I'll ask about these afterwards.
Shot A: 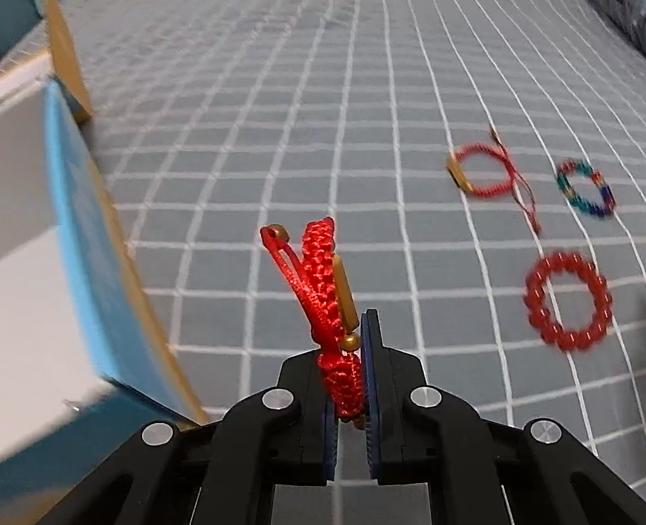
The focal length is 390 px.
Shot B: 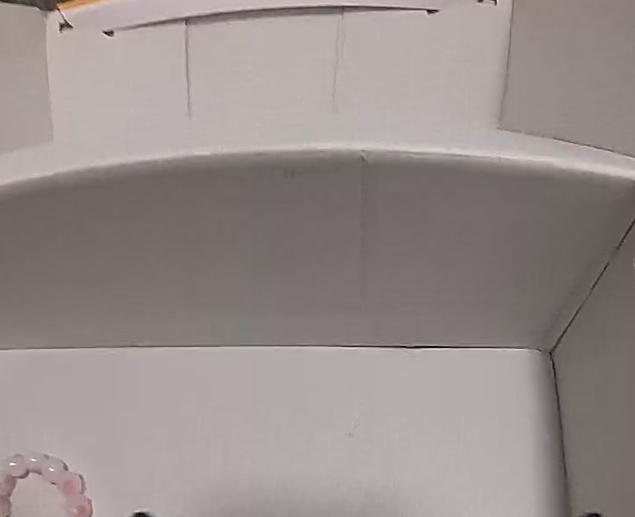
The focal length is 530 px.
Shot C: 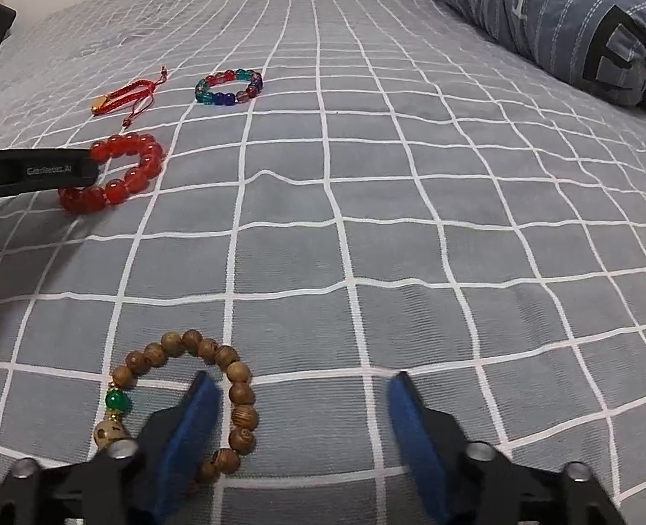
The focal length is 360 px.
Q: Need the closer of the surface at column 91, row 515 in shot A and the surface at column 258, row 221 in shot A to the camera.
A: surface at column 91, row 515 in shot A
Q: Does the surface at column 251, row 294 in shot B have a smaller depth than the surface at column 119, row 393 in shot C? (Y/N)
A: N
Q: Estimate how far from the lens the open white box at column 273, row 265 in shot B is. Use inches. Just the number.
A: 7.9
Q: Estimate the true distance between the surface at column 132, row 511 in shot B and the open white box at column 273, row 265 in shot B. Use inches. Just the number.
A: 5.0
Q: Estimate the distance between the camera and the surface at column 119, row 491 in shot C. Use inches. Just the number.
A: 2.1
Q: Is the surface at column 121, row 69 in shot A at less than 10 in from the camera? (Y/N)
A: N
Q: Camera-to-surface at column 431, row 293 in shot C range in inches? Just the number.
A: 5.6
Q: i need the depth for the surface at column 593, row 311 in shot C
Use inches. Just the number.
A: 5.3
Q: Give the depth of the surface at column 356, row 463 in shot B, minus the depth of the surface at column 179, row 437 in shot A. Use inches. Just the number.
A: 5.9
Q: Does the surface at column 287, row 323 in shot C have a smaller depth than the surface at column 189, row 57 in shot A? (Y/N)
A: Y
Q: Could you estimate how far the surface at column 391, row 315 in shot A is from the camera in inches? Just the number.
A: 8.9
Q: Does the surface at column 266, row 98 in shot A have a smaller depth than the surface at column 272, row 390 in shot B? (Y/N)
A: N
